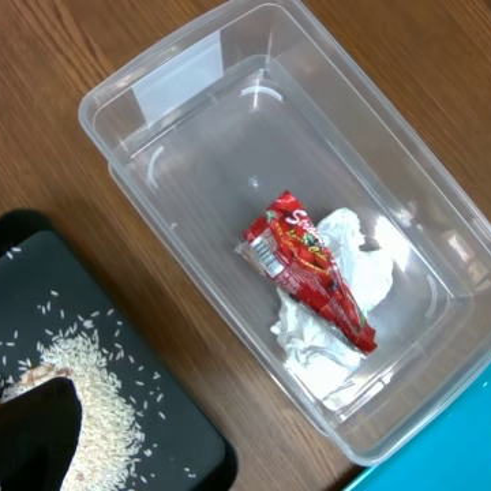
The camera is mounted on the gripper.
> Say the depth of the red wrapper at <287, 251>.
Around 34 cm.
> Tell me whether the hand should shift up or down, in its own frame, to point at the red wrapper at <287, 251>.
Down.
